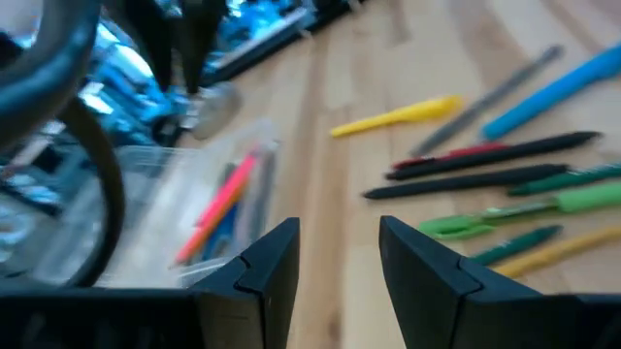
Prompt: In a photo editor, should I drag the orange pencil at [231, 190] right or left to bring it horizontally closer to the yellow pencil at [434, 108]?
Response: Right

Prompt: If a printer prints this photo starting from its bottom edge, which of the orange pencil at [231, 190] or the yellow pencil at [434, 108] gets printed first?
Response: The orange pencil

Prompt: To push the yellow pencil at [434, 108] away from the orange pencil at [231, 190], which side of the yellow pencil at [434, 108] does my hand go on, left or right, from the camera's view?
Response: Left

